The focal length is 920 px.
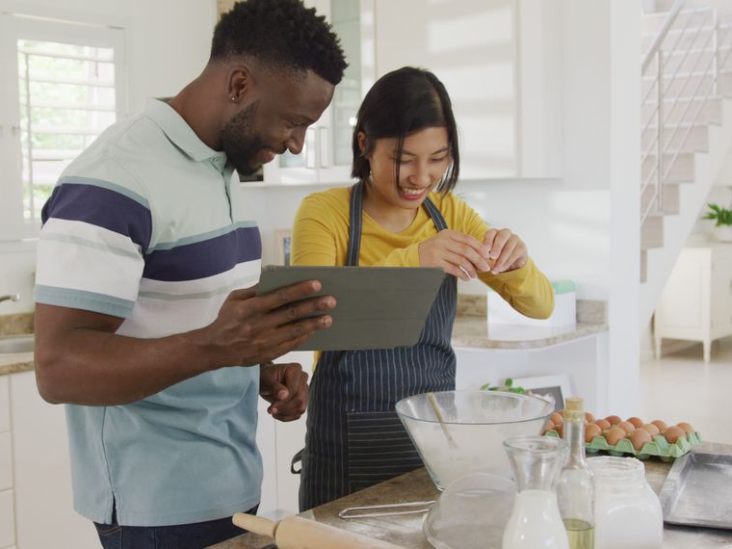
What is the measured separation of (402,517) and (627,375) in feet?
7.63

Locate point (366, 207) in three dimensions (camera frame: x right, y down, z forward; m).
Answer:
(0.00, -0.14, 1.89)

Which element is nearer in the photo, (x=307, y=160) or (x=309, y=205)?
(x=309, y=205)

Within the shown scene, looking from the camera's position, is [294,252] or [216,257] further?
[294,252]

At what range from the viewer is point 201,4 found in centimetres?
417

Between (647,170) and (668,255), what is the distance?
64 cm

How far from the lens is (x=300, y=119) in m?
1.40

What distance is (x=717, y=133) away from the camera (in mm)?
5483

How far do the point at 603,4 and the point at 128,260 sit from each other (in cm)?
251

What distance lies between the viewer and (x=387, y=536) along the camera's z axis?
1.23 meters

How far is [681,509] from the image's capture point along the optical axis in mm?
1318

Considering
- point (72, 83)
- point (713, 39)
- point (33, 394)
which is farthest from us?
point (713, 39)

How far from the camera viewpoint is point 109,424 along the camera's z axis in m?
1.35

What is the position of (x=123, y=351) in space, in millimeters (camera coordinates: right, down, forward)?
(-309, 98, 1153)

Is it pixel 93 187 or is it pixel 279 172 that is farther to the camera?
pixel 279 172

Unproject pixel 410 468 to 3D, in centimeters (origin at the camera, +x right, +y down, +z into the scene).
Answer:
(8, 35, 167)

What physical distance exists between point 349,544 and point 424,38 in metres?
2.59

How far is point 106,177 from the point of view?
3.97 feet

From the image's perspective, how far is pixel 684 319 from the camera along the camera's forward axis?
24.4ft

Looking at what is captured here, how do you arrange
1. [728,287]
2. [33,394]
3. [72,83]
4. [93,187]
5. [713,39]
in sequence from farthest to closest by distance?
1. [728,287]
2. [713,39]
3. [72,83]
4. [33,394]
5. [93,187]

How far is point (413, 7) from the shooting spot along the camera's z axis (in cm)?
332

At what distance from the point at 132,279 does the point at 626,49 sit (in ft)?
8.52

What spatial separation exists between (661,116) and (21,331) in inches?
139
